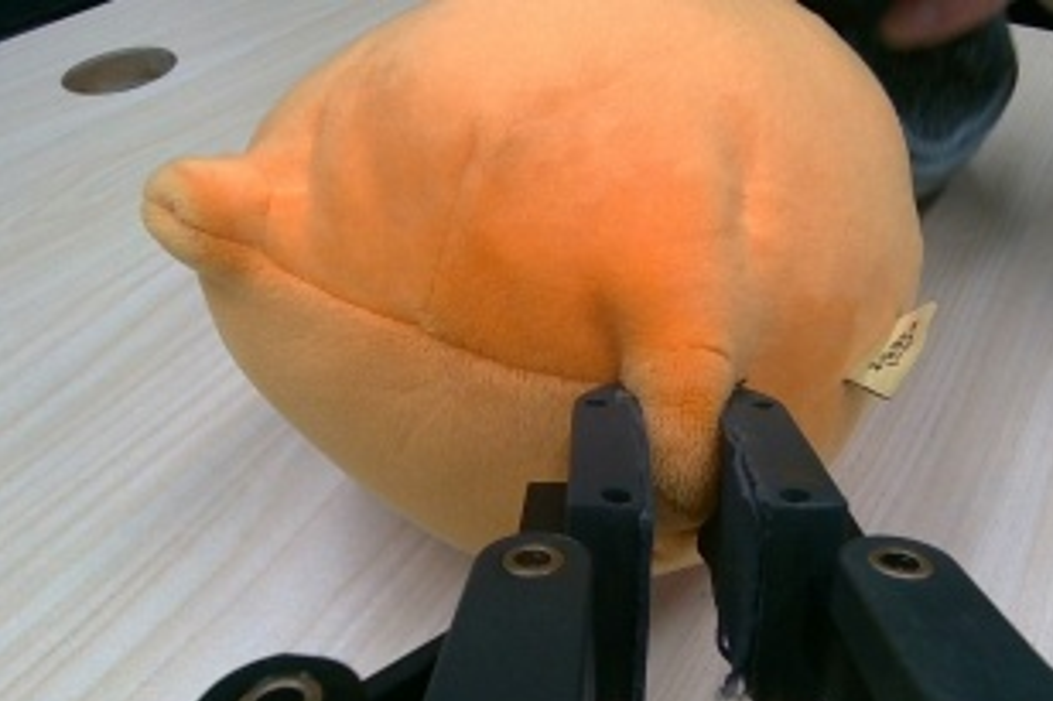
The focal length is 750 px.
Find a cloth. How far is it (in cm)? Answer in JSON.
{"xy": [955, 83], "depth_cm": 22.0}
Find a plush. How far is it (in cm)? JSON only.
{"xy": [565, 223], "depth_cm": 9.9}
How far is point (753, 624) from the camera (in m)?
0.08
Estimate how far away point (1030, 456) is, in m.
0.18
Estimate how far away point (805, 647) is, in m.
0.08
